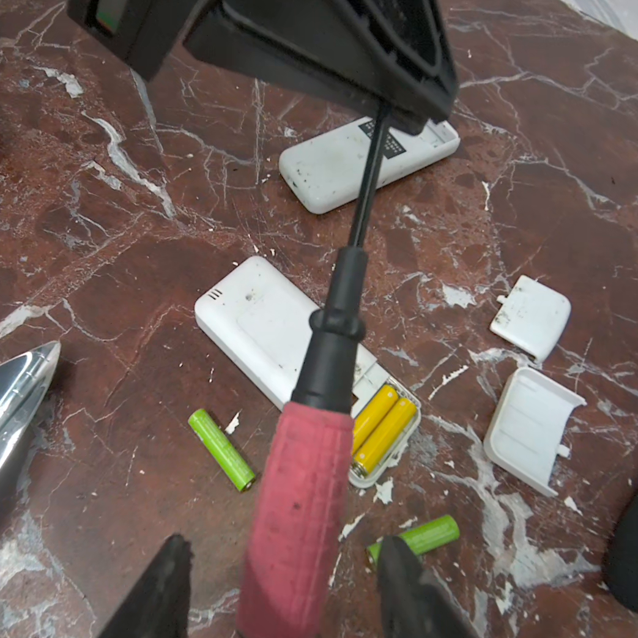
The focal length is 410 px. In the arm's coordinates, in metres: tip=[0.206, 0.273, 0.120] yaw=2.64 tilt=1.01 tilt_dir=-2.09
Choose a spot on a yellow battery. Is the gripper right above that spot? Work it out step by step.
Yellow battery: at (386, 433)
Where the gripper would land: (274, 555)
Gap right in the picture: about 0.059 m
Gap up in the picture: about 0.055 m
Picture right, in the arm's axes = (cos(yaw), sin(yaw)) = (cos(2.64), sin(2.64)) = (-0.877, 0.481)
Picture up, in the arm's axes = (-sin(yaw), cos(yaw)) = (-0.481, -0.877)
Move = gap right * picture right + gap up * picture up = 0.059 * (-0.877, 0.481) + 0.055 * (-0.481, -0.877) = (-0.078, -0.020) m
New position = tip + move = (0.206, 0.273) + (-0.078, -0.020) = (0.128, 0.253) m
Distance to move = sqrt((-0.078)^2 + (-0.020)^2) = 0.081 m
Lined up (within 0.02 m)? 0.081 >= 0.02, so no
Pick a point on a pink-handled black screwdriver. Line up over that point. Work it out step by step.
Pink-handled black screwdriver: at (304, 477)
Where the gripper would land: (274, 555)
Gap right in the picture: about 0.006 m
Gap up in the picture: about 0.015 m
Picture right, in the arm's axes = (cos(yaw), sin(yaw)) = (cos(2.64), sin(2.64)) = (-0.877, 0.481)
Picture up, in the arm's axes = (-sin(yaw), cos(yaw)) = (-0.481, -0.877)
Move = gap right * picture right + gap up * picture up = 0.006 * (-0.877, 0.481) + 0.015 * (-0.481, -0.877) = (-0.012, -0.010) m
New position = tip + move = (0.206, 0.273) + (-0.012, -0.010) = (0.194, 0.263) m
Distance to move = sqrt((-0.012)^2 + (-0.010)^2) = 0.016 m
Lined up before the move (within 0.02 m)? 0.016 < 0.02, so yes
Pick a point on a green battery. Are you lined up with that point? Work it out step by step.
Green battery: at (239, 472)
Where the gripper would land: (274, 555)
Gap right in the picture: about -0.014 m
Gap up in the picture: about 0.038 m
Picture right, in the arm's axes = (cos(yaw), sin(yaw)) = (cos(2.64), sin(2.64)) = (-0.877, 0.481)
Picture up, in the arm's axes = (-sin(yaw), cos(yaw)) = (-0.481, -0.877)
Move = gap right * picture right + gap up * picture up = -0.014 * (-0.877, 0.481) + 0.038 * (-0.481, -0.877) = (-0.006, -0.040) m
New position = tip + move = (0.206, 0.273) + (-0.006, -0.040) = (0.200, 0.233) m
Distance to move = sqrt((-0.006)^2 + (-0.040)^2) = 0.040 m
Lined up (within 0.02 m)? 0.040 >= 0.02, so no
